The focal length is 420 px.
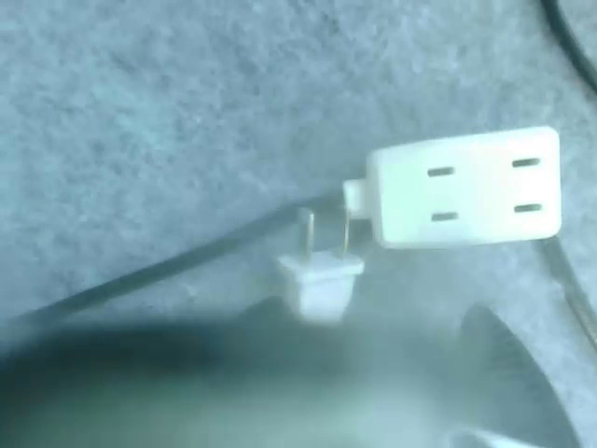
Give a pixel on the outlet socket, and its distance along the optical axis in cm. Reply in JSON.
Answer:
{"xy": [465, 187], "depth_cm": 10.7}

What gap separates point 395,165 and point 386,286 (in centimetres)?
4.1

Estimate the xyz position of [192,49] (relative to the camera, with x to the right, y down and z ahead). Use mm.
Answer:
(-32, -48, 117)

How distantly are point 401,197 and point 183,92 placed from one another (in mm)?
67

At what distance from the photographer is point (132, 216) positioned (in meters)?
0.122

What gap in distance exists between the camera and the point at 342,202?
127mm

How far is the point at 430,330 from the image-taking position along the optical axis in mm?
136

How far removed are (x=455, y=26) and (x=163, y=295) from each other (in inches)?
4.58

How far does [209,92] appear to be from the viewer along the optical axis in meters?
0.119

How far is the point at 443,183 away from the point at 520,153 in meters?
0.020

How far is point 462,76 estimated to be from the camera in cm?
12.4

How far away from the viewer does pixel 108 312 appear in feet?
0.430

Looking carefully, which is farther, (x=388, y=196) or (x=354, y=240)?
(x=354, y=240)

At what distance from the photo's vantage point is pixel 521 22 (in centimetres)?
12.3

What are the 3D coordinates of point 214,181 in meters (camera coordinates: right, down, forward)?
(-0.028, -0.013, 0.123)

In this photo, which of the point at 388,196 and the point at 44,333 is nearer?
the point at 388,196

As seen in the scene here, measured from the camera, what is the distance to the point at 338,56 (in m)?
0.120
